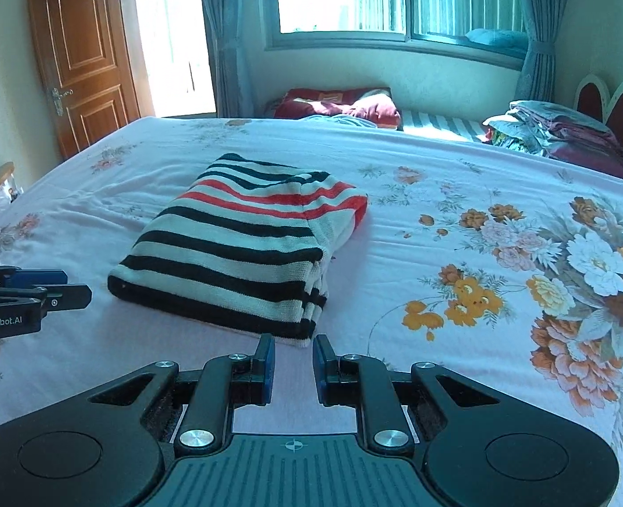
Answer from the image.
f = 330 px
Which of these is closer to the viewer: the pink floral bedsheet located at <427, 267> or the wooden door located at <81, 57>?
Answer:
pink floral bedsheet
Which of these is closer to the viewer: point <473, 263> or point <40, 153>?
Answer:
point <473, 263>
Which of these is closer to the viewer: point <392, 16> or point <200, 159>?
Answer:
point <200, 159>
Which of these is closer to the viewer: point <468, 242> or point <227, 23>?
Answer:
point <468, 242>
distance camera point <82, 110>
Answer in m.
Answer:
1.71
Distance of the pink floral bedsheet located at <427, 267> relative to point <82, 110> (m)?
Answer:
2.38
Estimate, in the real 3D scene, the distance from point <200, 159> to the wooden door located at <81, 57>. Answer in m.
Answer:
2.04
